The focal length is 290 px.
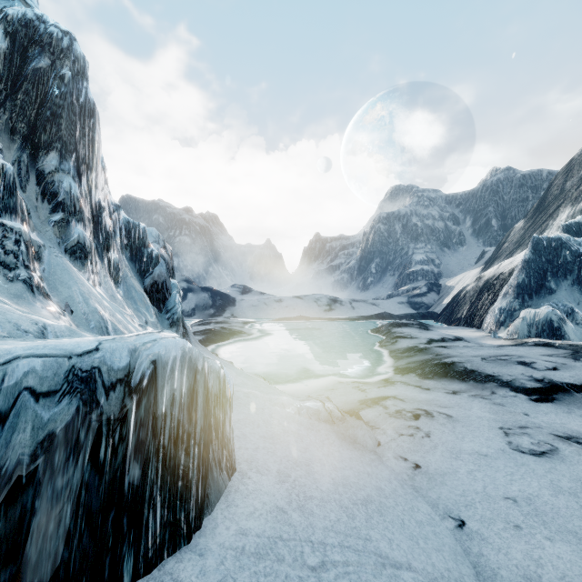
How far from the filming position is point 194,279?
7612 cm

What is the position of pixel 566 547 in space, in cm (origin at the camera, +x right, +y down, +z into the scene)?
(324, 301, 341)

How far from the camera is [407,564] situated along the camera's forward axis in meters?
2.83

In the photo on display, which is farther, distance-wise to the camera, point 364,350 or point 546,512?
point 364,350

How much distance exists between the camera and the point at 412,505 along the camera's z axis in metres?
3.90

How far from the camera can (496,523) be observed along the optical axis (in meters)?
3.77

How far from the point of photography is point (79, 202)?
6.22m

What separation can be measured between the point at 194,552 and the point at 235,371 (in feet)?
19.5

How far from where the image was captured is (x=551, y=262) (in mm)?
21625

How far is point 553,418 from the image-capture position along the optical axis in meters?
7.13

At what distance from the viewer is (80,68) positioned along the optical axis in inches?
269

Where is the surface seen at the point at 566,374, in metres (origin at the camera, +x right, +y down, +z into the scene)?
(8.75, 2.64, 9.23)

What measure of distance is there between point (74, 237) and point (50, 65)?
13.0ft

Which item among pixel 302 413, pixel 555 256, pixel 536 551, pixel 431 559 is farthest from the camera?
pixel 555 256

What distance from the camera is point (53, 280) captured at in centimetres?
471

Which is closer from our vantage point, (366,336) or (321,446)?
(321,446)

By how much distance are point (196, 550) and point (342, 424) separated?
14.0 ft

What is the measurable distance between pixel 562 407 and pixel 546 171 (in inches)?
2960

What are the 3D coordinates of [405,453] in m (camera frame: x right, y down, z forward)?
(2.10, 2.98, 5.34)

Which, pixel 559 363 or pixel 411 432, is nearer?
pixel 411 432

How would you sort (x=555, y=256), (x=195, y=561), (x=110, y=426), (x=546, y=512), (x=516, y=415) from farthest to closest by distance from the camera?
(x=555, y=256) > (x=516, y=415) > (x=546, y=512) > (x=195, y=561) > (x=110, y=426)

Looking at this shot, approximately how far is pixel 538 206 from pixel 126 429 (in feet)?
169

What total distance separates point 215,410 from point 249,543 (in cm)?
109
